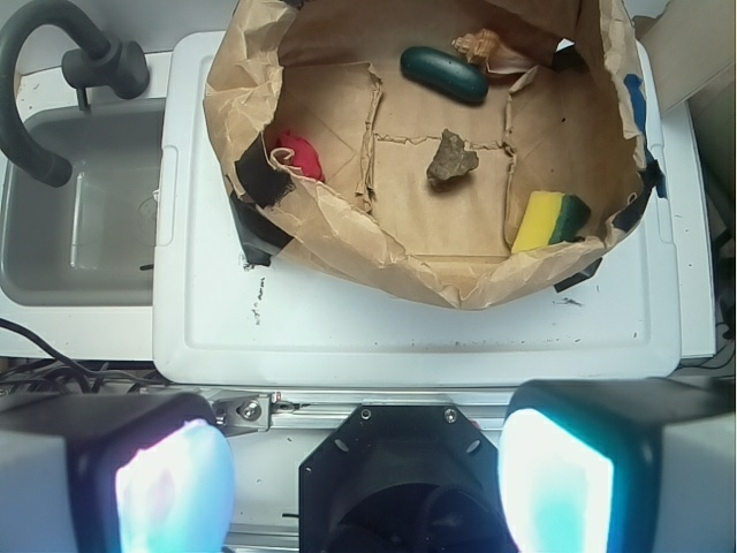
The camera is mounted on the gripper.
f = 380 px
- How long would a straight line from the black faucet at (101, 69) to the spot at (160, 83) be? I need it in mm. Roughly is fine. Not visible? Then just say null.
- approximately 50 millimetres
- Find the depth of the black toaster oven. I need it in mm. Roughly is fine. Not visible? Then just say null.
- null
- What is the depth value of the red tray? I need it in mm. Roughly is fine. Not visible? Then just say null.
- null
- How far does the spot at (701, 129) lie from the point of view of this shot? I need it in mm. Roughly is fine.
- approximately 304 millimetres
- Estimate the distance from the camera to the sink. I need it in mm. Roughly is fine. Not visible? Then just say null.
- approximately 385 millimetres
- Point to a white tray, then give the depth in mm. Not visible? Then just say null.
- (404, 334), 289 millimetres
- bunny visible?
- no
